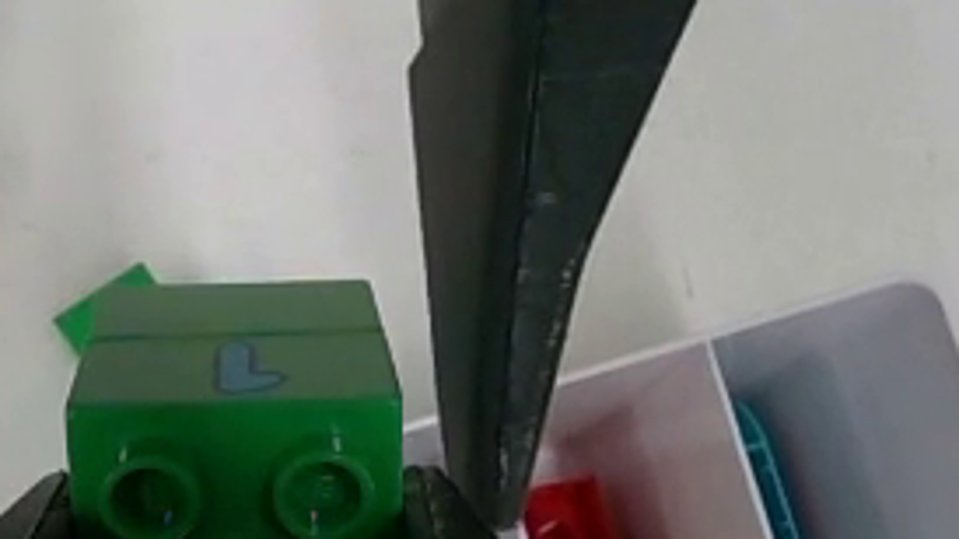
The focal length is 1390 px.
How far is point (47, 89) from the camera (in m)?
0.456
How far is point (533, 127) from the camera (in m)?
0.126
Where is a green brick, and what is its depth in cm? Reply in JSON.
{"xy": [232, 456], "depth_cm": 12.9}
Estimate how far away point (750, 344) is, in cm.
34.0
